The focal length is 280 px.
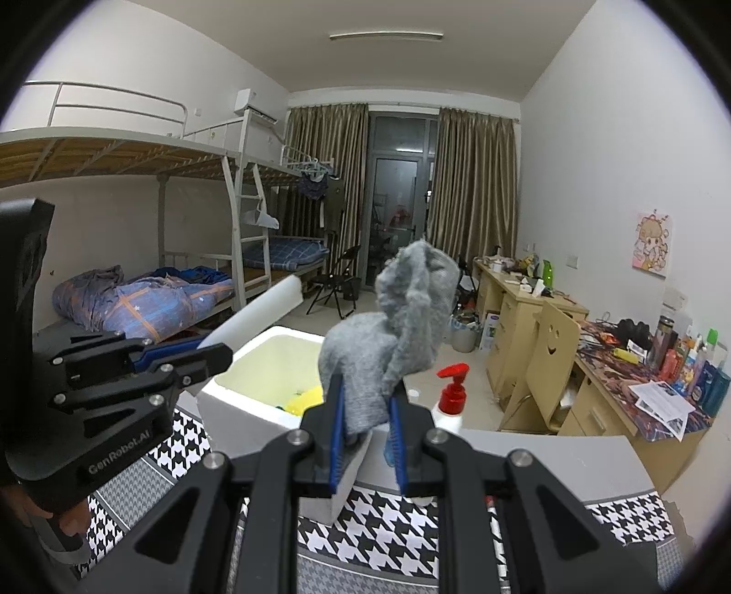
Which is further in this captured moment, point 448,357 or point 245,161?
point 448,357

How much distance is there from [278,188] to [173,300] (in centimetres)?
312.5

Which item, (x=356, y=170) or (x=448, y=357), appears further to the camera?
(x=356, y=170)

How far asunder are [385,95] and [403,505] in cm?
429.8

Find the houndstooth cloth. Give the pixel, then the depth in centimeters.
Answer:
(393, 526), 26.3 centimeters

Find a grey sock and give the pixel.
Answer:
(393, 329)

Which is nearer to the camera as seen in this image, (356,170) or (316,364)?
(316,364)

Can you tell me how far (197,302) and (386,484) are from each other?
5.150ft

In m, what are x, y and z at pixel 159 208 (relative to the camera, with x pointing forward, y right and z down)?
(1.885, -1.859, -0.929)

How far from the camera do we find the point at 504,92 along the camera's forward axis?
2525mm

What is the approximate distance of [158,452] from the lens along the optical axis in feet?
0.976

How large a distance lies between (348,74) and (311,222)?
2.256 m

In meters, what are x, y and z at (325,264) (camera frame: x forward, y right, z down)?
(3.859, -0.565, -0.652)

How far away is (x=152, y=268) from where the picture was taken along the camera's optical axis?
6.462 ft

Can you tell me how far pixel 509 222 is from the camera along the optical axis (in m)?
3.202

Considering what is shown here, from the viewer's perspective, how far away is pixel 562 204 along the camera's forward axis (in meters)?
1.897

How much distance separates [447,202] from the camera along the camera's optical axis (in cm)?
335.3

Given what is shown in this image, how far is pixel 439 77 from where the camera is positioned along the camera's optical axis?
8.479 feet

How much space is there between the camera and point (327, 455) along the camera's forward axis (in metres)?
0.073
